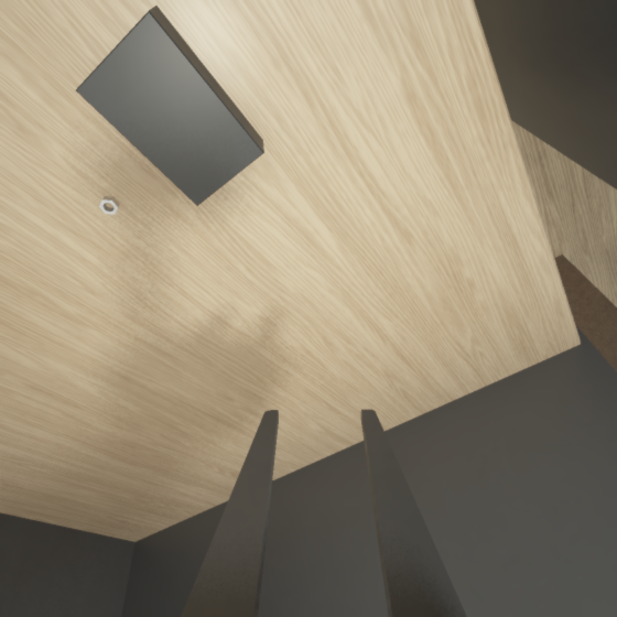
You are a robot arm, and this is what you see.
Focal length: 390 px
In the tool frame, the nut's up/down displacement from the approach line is 23 millimeters up.
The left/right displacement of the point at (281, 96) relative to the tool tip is 28 millimeters to the left.
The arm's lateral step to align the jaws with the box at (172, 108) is 98 millimeters to the left.
